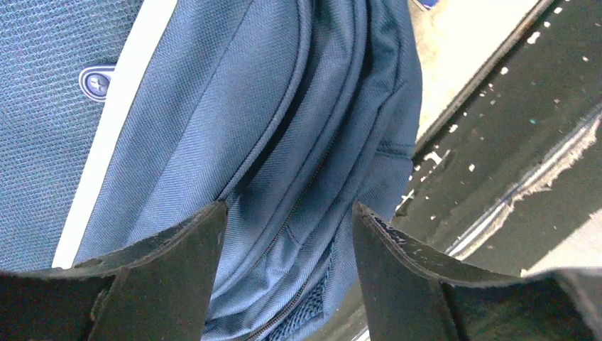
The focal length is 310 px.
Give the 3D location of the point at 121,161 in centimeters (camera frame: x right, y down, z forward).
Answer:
(-8.4, -0.5, 14.3)

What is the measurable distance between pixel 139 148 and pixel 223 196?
4.5 cm

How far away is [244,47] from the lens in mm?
130

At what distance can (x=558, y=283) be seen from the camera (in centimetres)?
3.4

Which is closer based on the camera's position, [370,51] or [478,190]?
[370,51]

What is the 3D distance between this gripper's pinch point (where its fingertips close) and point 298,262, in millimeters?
42

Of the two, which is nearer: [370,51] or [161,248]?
[161,248]

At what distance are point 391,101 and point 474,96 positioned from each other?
0.068 metres

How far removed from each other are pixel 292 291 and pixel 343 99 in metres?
0.112

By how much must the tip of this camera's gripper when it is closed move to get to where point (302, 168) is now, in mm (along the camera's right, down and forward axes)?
(7, -19, 8)

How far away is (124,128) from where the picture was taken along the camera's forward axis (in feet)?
0.446

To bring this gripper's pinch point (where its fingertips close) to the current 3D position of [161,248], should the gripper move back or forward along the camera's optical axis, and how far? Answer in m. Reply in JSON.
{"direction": "back", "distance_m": 0.062}

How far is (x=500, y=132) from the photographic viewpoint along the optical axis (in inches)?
7.33

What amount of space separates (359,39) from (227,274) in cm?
13.8

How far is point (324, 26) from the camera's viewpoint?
0.136 meters

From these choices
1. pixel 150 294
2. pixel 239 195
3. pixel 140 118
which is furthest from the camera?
pixel 239 195

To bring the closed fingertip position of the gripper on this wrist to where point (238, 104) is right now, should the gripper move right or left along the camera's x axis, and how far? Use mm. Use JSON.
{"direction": "left", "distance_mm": 21}

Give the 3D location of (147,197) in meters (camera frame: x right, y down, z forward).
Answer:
(-0.078, 0.013, 0.157)

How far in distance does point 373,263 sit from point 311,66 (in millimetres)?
89

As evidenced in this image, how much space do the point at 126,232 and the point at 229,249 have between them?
5.6 centimetres

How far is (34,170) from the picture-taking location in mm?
168

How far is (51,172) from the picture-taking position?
169 mm

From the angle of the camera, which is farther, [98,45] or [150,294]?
[98,45]

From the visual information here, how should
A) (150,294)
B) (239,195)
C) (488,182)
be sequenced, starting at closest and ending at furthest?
1. (150,294)
2. (239,195)
3. (488,182)

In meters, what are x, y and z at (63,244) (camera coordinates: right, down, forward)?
(-0.124, 0.038, 0.159)

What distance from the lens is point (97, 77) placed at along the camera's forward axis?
15.3cm

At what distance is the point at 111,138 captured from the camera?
13.7cm
